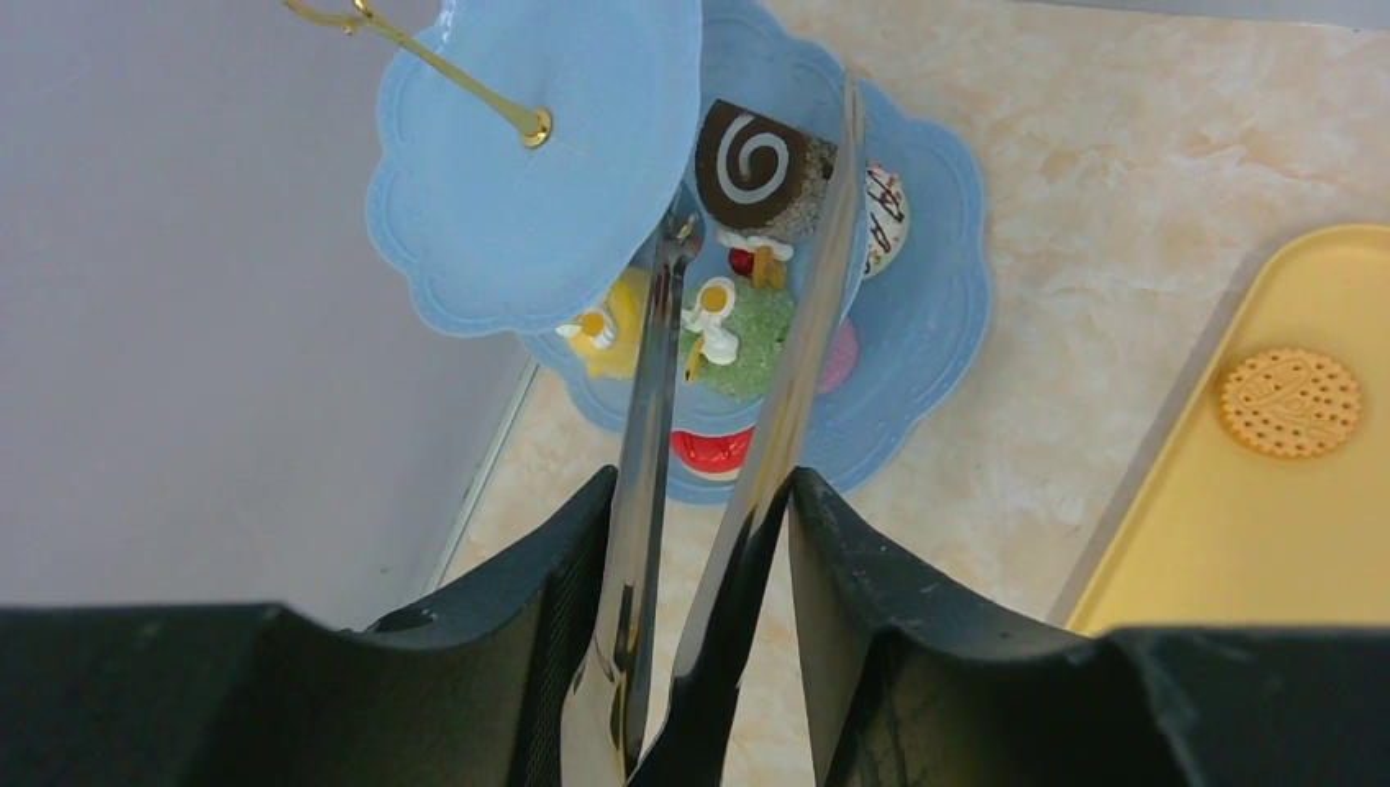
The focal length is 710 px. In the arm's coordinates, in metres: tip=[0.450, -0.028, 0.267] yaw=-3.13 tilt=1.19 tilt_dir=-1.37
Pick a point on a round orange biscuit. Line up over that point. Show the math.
Round orange biscuit: pixel (1290, 392)
Going straight down, the gripper lands at: (901, 553)
Offset right in the picture ≈ 0.169 m
Offset up in the picture ≈ 0.061 m
Picture right, in the arm's axes = (cos(yaw), sin(yaw)) = (cos(-3.13), sin(-3.13)) = (-1.000, -0.012)
Picture up, in the arm's axes = (-sin(yaw), cos(yaw)) = (0.012, -1.000)
Move = offset right × picture right + offset up × picture up = 0.169 × (-1.000, -0.012) + 0.061 × (0.012, -1.000) = (-0.168, -0.063) m
Target = tip + move = (0.450, -0.028) + (-0.168, -0.063) = (0.282, -0.091) m
Distance to move = √((-0.168)² + (-0.063)²) = 0.179 m
Lined up to begin with (within 0.02 m)? 0.179 ≥ 0.02, so no
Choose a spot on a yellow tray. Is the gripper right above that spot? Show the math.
Yellow tray: pixel (1253, 536)
Going straight down, the gripper lands at: (901, 553)
Offset right in the picture ≈ 0.149 m
Offset up in the picture ≈ 0.003 m
Picture right, in the arm's axes = (cos(yaw), sin(yaw)) = (cos(-3.13), sin(-3.13)) = (-1.000, -0.012)
Picture up, in the arm's axes = (-sin(yaw), cos(yaw)) = (0.012, -1.000)
Move = offset right × picture right + offset up × picture up = 0.149 × (-1.000, -0.012) + 0.003 × (0.012, -1.000) = (-0.149, -0.005) m
Target = tip + move = (0.450, -0.028) + (-0.149, -0.005) = (0.301, -0.033) m
Distance to move = √((-0.149)² + (-0.005)²) = 0.149 m
Lined up (within 0.02 m)? 0.149 ≥ 0.02, so no
